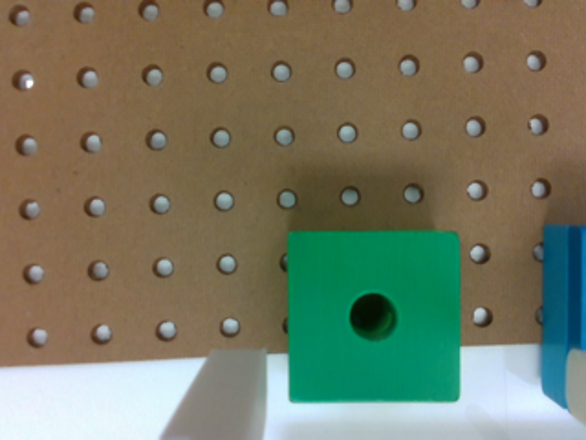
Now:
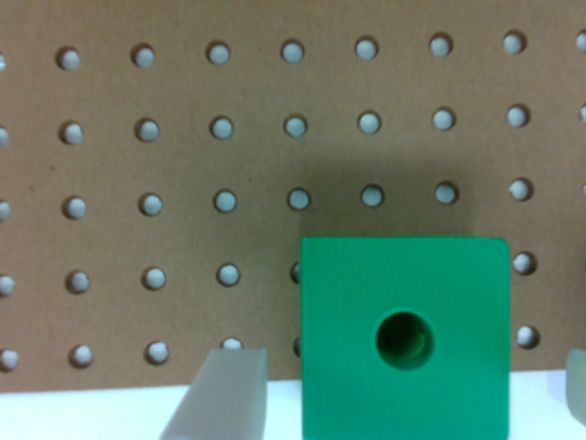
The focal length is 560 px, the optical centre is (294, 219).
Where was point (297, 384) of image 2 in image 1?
[285, 356]
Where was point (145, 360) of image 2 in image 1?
[156, 337]
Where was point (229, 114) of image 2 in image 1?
[227, 126]
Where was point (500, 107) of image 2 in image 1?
[459, 119]
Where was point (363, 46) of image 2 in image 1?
[342, 67]
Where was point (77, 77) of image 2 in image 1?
[96, 95]
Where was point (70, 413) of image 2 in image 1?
[92, 382]
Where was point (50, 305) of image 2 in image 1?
[75, 290]
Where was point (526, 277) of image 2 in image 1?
[481, 266]
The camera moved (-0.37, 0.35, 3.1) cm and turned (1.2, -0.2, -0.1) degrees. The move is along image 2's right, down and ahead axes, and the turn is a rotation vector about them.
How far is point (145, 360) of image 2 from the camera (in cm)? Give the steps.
In image 1: (156, 337)
Lens distortion: small
With the camera's turn undone = (156, 337) rotated by (-1.2, 0.2, 0.1) degrees = (157, 349)
Shift in x = 157 − 145 = 12 px
Pixels from centre = 157 − 294 = -137 px
Depth = (focal length × move right − pixels from centre × move ahead) / shift = (560 × (-0.37) − (-137) × 3.1) / 12 = (-207.2 − (-424.7)) / 12 = 217.5 / 12 = 18.1 cm
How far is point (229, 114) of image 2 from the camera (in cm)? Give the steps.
In image 1: (227, 126)
Lens distortion: small
With the camera's turn undone = (227, 126) rotated by (-1.2, 0.2, 0.1) degrees = (229, 138)
Shift in y = 138 − 114 = 24 px
Pixels from centre = 138 − 219 = -81 px
Depth = (focal length × move down − pixels from centre × move ahead) / shift = (560 × 0.35 − (-81) × 3.1) / 24 = (196 − (-251.1)) / 24 = 447.1 / 24 = 18.6 cm
